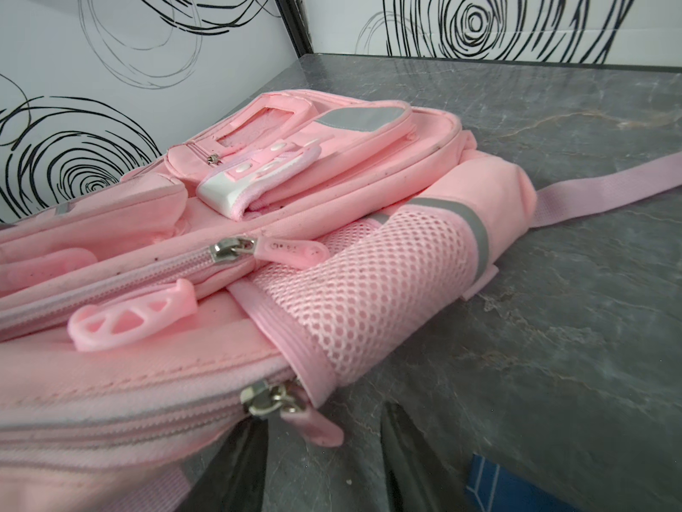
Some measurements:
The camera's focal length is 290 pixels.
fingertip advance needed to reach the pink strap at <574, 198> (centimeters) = 11
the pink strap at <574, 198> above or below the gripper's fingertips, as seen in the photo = above
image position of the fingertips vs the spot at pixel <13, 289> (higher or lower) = lower
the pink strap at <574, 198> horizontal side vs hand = right
